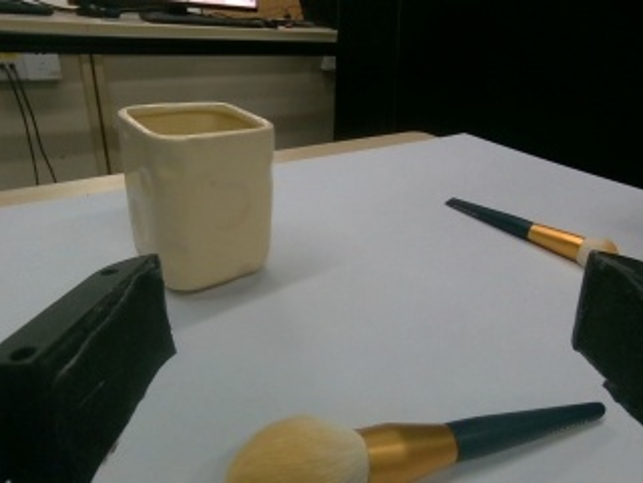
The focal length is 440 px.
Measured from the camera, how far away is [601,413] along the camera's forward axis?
8.94 inches

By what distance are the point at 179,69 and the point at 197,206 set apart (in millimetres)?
1387

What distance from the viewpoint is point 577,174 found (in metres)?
0.61

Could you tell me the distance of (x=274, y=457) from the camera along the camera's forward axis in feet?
0.52

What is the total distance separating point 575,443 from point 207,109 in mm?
307

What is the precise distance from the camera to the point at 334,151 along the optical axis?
2.180ft

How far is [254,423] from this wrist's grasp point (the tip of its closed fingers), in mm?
133

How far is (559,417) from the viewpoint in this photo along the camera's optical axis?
0.710ft

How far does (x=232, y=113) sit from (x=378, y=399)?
21.7 cm

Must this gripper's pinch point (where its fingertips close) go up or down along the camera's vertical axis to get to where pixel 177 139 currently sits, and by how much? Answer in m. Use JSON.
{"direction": "up", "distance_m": 0.063}

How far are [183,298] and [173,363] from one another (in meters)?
0.06

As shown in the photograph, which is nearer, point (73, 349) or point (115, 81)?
point (73, 349)

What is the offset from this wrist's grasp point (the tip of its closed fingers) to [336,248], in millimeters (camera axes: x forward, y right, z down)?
(254, 1, -2)

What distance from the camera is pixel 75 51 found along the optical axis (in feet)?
3.12

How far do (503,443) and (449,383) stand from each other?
4.8 cm

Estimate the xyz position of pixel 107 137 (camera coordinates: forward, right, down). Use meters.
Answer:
(1.405, -0.688, -0.333)

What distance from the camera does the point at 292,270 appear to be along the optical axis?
13.04 inches

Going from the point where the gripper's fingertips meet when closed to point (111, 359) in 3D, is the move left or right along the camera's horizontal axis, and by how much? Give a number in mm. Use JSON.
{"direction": "left", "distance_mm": 45}

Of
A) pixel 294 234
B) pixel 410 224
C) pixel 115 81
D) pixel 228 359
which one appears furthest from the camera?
pixel 115 81

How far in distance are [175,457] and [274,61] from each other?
168.3 cm

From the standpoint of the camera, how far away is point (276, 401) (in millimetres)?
223

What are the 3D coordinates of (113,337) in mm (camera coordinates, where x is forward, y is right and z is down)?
(71, -34, 16)

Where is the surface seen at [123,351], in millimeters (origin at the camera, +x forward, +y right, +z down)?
(74, -33, 19)

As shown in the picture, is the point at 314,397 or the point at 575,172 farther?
the point at 575,172

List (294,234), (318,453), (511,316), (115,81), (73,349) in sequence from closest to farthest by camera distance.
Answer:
(73,349)
(318,453)
(511,316)
(294,234)
(115,81)

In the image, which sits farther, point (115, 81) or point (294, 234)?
point (115, 81)

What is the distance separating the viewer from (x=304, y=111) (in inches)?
73.92
